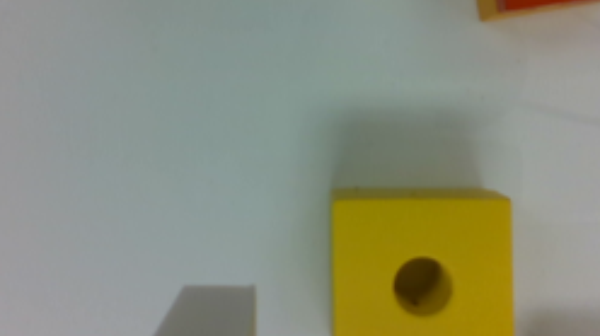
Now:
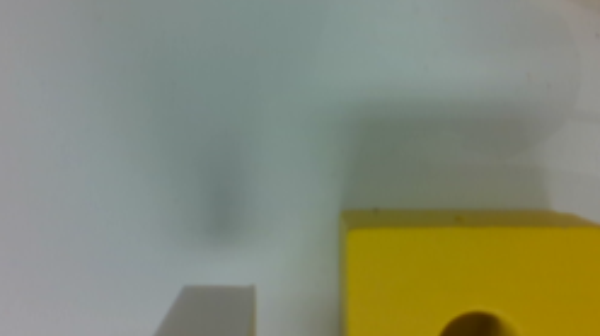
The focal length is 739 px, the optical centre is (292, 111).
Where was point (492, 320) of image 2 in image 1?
[435, 263]
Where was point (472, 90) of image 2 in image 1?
[427, 101]
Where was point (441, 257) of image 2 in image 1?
[398, 220]
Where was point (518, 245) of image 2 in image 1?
[451, 211]
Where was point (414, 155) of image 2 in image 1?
[384, 148]
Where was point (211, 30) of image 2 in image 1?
[236, 57]
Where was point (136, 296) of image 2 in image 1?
[182, 250]
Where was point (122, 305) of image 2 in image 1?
[172, 257]
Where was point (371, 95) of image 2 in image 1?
[353, 104]
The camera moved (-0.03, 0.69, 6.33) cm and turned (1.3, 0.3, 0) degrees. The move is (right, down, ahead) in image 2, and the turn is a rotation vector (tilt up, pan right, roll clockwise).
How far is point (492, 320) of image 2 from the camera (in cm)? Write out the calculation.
Same point in image 1: (435, 263)
Lens distortion: small
Corrected for the turn = (435, 263) rotated by (-1.3, -0.3, 0) degrees = (432, 280)
Disparity in x = 432 − 492 = -60 px
Pixels from centre = 432 − 292 = 140 px
Depth = (focal length × move right − pixels from centre × move ahead) ÷ disparity = (739 × (-0.03) − 140 × 6.33) ÷ (-60) = (-22.17 − 886.2) ÷ (-60) = -908.37 ÷ (-60) = 15.1 cm
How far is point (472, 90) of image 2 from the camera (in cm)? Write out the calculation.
Same point in image 1: (427, 101)
Lens distortion: small
Corrected for the turn = (427, 101) rotated by (-1.3, -0.3, 0) degrees = (423, 118)
Disparity in x = 423 − 472 = -49 px
Pixels from centre = 423 − 292 = 131 px
Depth = (focal length × move right − pixels from centre × move ahead) ÷ disparity = (739 × (-0.03) − 131 × 6.33) ÷ (-49) = (-22.17 − 829.23) ÷ (-49) = -851.4 ÷ (-49) = 17.4 cm
